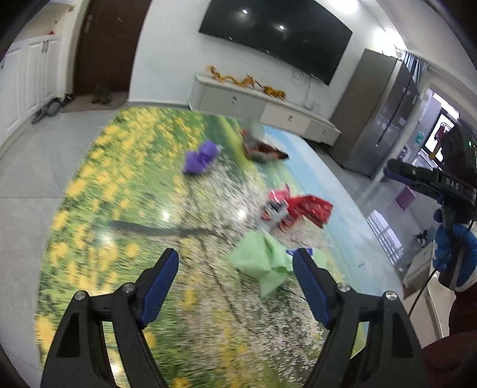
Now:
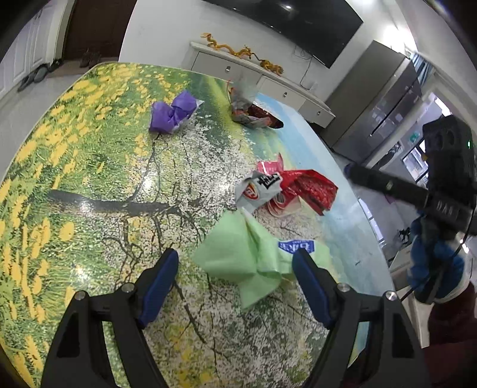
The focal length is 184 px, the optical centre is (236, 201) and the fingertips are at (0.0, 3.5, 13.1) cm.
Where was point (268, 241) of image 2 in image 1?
[279, 248]
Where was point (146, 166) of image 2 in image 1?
[187, 202]
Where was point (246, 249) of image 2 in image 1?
[263, 254]
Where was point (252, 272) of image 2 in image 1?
[268, 270]
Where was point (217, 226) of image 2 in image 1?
[243, 240]
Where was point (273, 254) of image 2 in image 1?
[282, 257]
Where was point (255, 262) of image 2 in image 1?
[270, 263]
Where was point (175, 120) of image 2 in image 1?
[203, 164]
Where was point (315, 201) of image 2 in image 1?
[316, 218]
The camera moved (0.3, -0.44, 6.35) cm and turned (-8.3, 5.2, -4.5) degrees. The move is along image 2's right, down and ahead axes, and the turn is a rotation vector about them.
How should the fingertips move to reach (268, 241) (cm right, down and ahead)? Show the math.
Same point in image 1: (279, 248)
Lens distortion: too large to triangulate
Depth by eye ≈ 11.9 cm
Right of the camera = (x − centre x) × depth ÷ focal length = (268 − 236) × 11.9 ÷ 184 = 2.1 cm
Down from the camera = (y − centre y) × depth ÷ focal length = (241 − 201) × 11.9 ÷ 184 = 2.6 cm
Offset = (right, down, depth) − fingertips = (2.1, 2.6, 11.9) − (0.0, 3.5, 13.1) = (2.1, -0.9, -1.2) cm
Would closing now pinch that exact spot? maybe
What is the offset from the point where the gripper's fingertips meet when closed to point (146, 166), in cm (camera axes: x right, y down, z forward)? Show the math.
Same point in image 1: (187, 202)
Lens distortion: too large to triangulate
Depth by eye ≈ 15.7 cm
Right of the camera ≈ -8.5 cm
Down from the camera ≈ -3.3 cm
Offset = (right, down, depth) − fingertips = (-8.5, -3.3, 15.7) − (0.0, 3.5, 13.1) = (-8.5, -6.8, 2.6) cm
Would closing now pinch that exact spot? no
